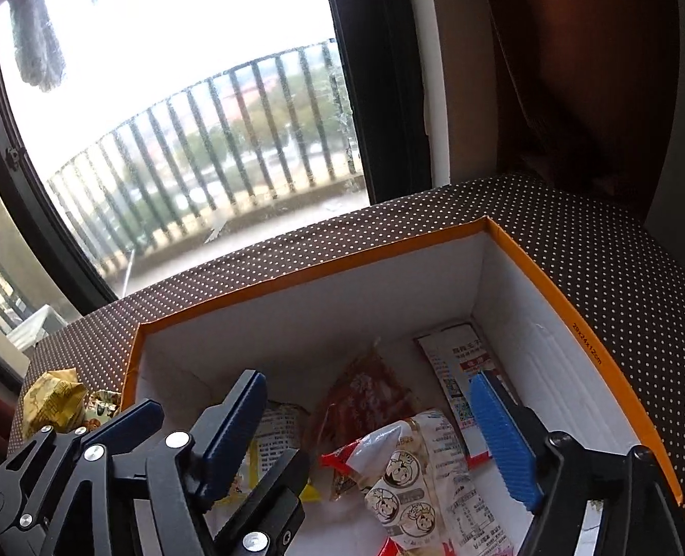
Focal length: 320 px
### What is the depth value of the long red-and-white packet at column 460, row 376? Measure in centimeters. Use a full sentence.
From the lens, the long red-and-white packet at column 460, row 376 is about 23.3 cm away.

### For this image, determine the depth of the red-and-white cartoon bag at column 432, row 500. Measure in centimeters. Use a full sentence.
Along the camera's viewing axis, the red-and-white cartoon bag at column 432, row 500 is 13.4 cm out.

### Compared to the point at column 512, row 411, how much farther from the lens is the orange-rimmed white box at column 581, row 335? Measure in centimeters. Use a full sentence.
The difference in camera distance, the orange-rimmed white box at column 581, row 335 minus the point at column 512, row 411, is 5.6 cm.

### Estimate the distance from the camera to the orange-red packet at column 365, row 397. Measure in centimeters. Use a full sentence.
From the viewpoint of this photo, the orange-red packet at column 365, row 397 is 21.4 cm away.

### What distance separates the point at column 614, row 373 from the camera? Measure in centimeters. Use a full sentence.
The camera's distance to the point at column 614, row 373 comes out to 10.8 cm.

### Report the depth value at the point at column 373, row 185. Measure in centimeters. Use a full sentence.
The camera sees the point at column 373, row 185 at a depth of 59.5 cm.

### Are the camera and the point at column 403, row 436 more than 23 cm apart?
Nope

